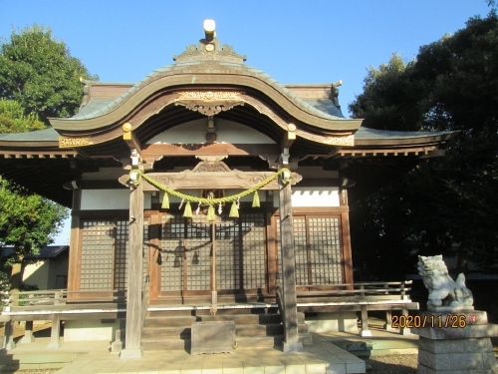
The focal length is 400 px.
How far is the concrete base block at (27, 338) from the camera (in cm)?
928.1
